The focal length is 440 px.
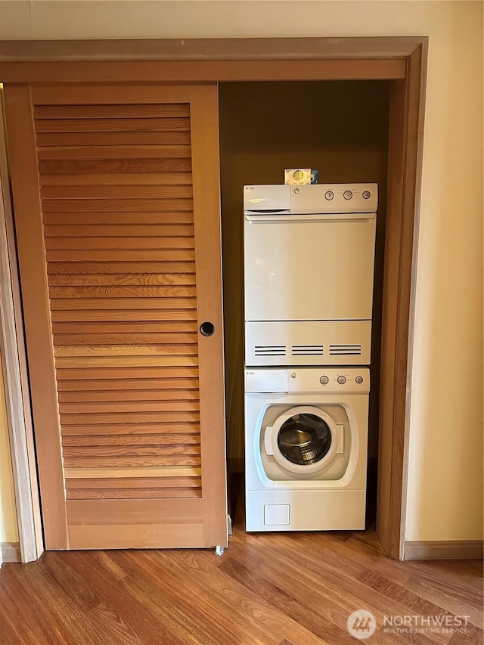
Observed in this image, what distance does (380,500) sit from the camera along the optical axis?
1.92 metres

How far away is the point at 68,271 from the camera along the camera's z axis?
66.1 inches

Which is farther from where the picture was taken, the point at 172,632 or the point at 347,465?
the point at 347,465

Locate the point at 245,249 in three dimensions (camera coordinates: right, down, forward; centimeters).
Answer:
(1, -29, 177)

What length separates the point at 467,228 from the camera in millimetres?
1612

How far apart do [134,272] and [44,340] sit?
444mm

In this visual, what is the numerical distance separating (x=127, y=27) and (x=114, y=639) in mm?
2050

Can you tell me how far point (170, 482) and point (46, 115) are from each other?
4.83 feet

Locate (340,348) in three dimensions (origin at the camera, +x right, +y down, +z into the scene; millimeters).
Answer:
(409, 107, 1835)

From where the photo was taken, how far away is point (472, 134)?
1.55 meters

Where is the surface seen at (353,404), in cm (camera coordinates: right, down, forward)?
(47, 34, 186)

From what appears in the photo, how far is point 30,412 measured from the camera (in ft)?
5.81

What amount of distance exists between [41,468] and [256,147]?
1.78 meters

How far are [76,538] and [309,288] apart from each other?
4.68 feet

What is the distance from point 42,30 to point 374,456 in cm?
244

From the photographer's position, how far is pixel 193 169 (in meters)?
1.61

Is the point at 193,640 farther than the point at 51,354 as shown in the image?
No

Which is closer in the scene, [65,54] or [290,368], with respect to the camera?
[65,54]

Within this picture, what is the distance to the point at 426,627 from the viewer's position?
150 cm

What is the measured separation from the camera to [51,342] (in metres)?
1.72

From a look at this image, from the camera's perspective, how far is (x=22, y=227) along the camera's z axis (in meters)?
1.64
